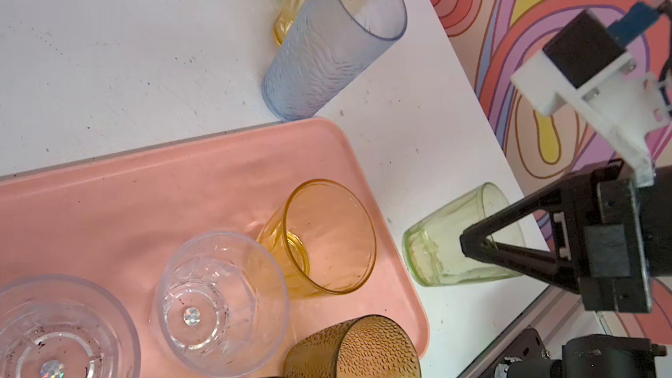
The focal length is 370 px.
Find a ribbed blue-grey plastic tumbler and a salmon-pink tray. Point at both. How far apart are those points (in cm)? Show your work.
Ribbed blue-grey plastic tumbler: pixel (351, 19), depth: about 28.3 cm
Salmon-pink tray: pixel (97, 222), depth: about 28.3 cm
Gap in the image plane: about 24.1 cm
Depth gap = 28.3 - 28.3 = 0.0 cm
Distance = sqrt(gap in the image plane^2 + depth gap^2) = sqrt(24.1^2 + 0.0^2) = 24.1 cm
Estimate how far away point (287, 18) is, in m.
0.410
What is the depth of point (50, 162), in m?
0.283
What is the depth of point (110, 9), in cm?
34.3
